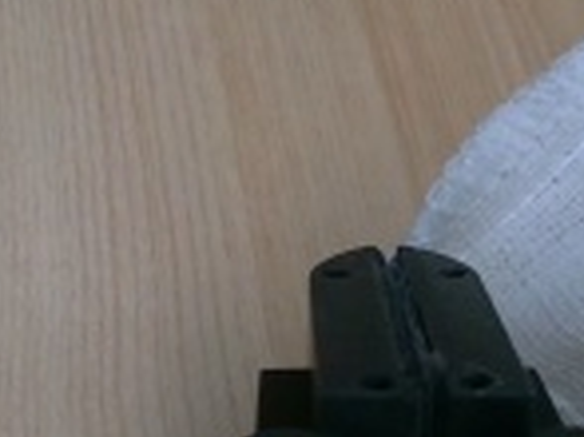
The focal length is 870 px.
the spot at pixel <486, 383> depth (from camera):
2.9 inches.
the spot at pixel <105, 77> depth (from camera):
5.8 inches.
the spot at pixel <85, 188> depth (from camera):
5.4 inches.
